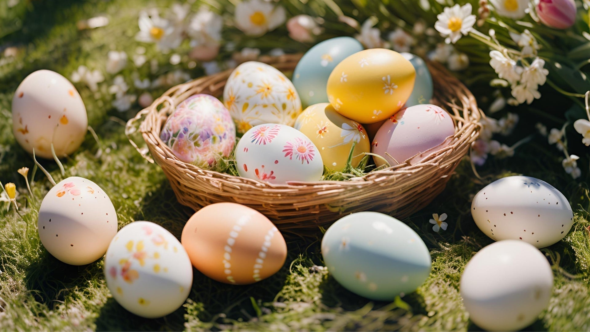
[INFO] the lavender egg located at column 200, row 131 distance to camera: 15.5in
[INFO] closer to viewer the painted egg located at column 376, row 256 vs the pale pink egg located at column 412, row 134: the painted egg
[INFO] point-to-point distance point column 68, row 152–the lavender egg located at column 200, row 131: 4.9in
